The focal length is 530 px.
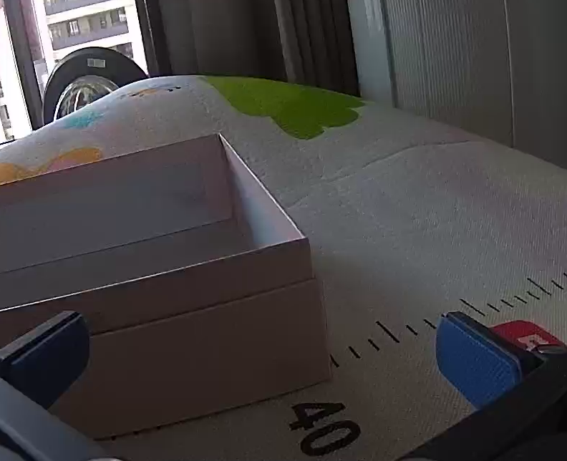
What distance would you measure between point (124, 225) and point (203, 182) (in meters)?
0.06

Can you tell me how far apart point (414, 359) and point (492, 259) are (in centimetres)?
8.3

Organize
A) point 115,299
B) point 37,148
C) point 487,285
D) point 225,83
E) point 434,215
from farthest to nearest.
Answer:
point 225,83, point 37,148, point 434,215, point 487,285, point 115,299

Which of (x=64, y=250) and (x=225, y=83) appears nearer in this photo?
(x=64, y=250)

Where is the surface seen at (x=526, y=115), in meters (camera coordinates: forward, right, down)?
(0.628, 0.316, -0.142)

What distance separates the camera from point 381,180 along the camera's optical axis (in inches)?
13.69

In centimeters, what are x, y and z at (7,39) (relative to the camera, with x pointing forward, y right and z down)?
(225.5, -136.6, -92.4)

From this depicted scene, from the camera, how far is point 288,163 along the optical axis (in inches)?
15.52

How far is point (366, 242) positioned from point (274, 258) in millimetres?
130

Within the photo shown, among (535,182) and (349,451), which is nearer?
(349,451)

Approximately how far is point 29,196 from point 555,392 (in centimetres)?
33.5

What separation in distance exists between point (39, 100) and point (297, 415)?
257.7 cm

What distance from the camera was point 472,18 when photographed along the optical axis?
575mm

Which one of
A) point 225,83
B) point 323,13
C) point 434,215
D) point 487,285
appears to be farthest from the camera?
point 323,13

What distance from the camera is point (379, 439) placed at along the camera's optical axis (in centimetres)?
17.1

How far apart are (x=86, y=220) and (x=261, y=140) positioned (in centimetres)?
16.0

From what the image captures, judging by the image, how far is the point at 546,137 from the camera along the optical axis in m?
0.65

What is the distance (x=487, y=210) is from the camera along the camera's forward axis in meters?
0.30

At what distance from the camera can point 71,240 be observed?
344 millimetres

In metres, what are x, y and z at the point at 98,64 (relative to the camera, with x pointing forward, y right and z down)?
(1.687, -0.635, -0.562)

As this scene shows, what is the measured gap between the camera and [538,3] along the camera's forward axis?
0.56m

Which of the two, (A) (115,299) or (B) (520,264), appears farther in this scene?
(B) (520,264)

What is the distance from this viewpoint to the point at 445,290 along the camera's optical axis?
24.0cm
